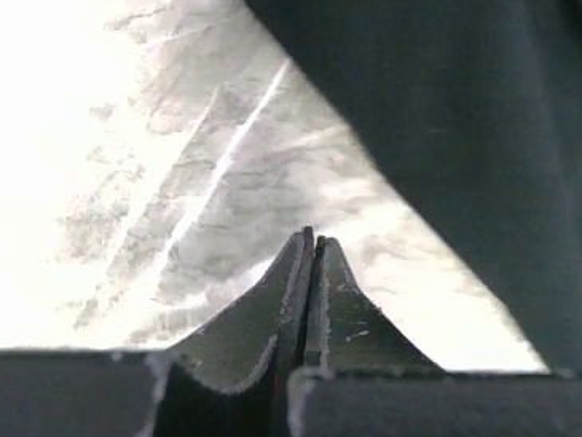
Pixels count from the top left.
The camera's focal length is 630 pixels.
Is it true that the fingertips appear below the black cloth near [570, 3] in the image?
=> Yes.
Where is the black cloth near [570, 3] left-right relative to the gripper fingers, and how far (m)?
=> Approximately 0.062m to the right.
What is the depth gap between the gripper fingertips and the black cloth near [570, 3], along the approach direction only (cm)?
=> Around 5.0cm to go.
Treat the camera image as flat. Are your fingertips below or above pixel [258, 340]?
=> In the camera image, the fingertips are above pixel [258, 340].
